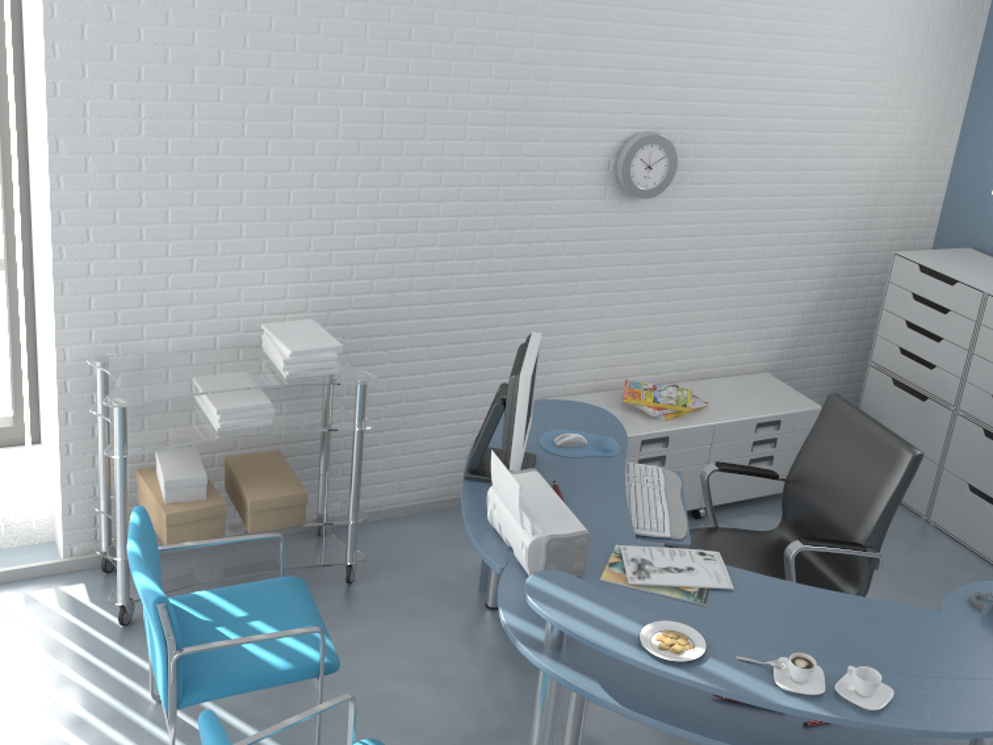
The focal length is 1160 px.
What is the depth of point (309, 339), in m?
4.121
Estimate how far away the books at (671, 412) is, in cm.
514.4
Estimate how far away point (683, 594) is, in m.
3.303
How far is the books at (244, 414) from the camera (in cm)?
408.0
